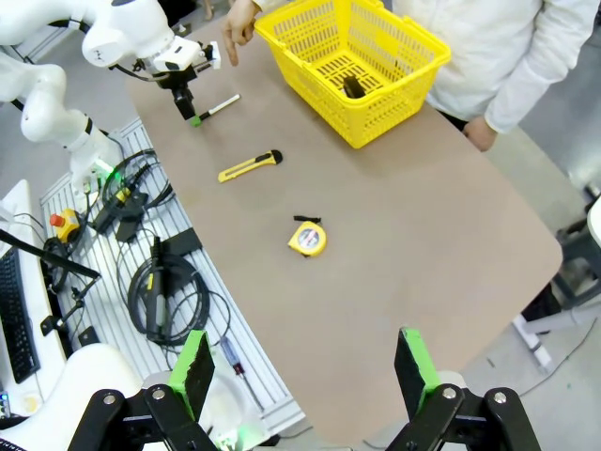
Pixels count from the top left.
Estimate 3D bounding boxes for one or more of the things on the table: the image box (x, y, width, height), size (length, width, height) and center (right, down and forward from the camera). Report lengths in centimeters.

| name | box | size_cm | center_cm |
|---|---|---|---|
| yellow tape measure | [288, 216, 39, 41] | [7.5, 6.4, 2.3] | [1.5, 2.1, 63.1] |

